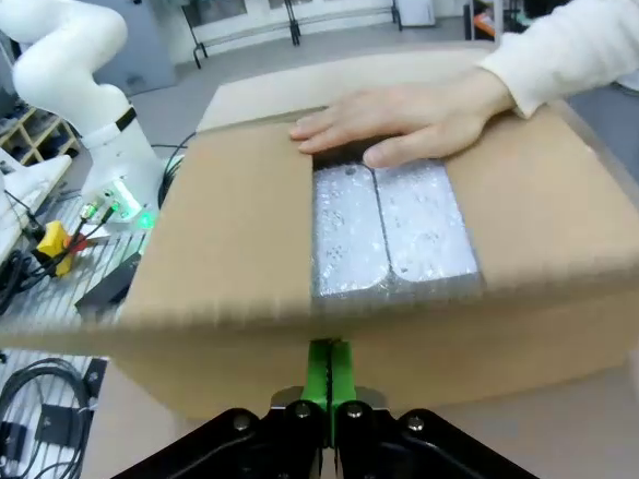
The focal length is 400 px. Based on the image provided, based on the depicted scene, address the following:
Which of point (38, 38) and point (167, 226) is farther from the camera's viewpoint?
point (38, 38)

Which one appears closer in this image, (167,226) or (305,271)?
(305,271)

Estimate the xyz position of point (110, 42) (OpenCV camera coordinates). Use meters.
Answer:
(-0.370, -0.360, 0.579)

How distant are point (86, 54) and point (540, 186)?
2.110 ft

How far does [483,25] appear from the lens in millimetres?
2581

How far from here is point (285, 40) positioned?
3670 millimetres

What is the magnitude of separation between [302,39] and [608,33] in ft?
12.590

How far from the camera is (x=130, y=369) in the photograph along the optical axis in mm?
213

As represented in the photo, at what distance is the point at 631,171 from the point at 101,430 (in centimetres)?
237.1

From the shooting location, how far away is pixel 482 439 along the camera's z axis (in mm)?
230

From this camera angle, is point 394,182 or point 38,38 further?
point 38,38

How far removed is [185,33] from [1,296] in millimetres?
3733

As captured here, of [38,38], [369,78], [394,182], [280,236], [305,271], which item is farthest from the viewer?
[38,38]

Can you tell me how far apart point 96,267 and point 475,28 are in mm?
3317

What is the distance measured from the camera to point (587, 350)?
0.207 metres

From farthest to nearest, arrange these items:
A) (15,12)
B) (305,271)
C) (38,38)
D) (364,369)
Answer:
(38,38)
(15,12)
(305,271)
(364,369)

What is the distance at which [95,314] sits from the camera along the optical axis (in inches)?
21.91

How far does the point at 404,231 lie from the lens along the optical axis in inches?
10.87

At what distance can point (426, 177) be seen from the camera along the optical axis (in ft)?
0.999

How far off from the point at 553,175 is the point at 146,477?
0.929 feet

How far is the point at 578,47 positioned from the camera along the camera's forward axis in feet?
0.884

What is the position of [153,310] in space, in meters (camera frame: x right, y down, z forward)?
(-0.101, 0.043, 0.224)

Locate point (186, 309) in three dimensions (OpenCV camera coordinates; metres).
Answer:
(-0.078, 0.041, 0.221)
